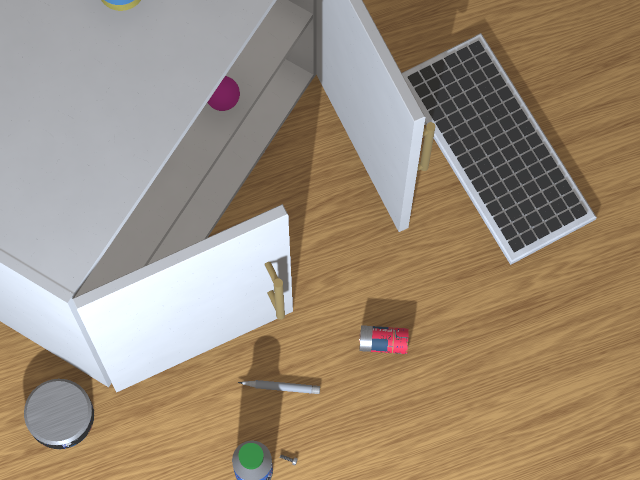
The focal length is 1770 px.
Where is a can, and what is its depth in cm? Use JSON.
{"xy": [59, 414], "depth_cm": 221.0}
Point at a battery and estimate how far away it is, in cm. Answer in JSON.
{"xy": [384, 339], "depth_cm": 224.3}
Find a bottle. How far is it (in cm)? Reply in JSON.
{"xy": [252, 461], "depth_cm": 212.3}
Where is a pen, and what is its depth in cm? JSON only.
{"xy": [283, 386], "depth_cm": 224.6}
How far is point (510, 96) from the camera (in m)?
2.36
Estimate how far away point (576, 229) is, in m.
2.32
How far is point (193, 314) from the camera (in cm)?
209.4
